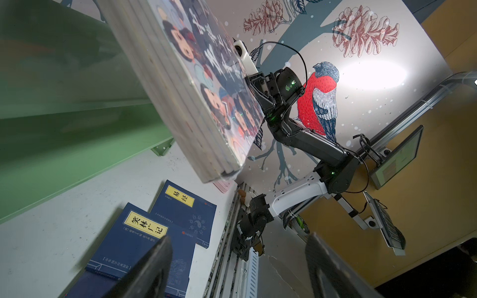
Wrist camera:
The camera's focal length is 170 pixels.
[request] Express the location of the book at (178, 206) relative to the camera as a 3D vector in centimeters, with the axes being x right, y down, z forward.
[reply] (-17.4, 16.7, 48.9)
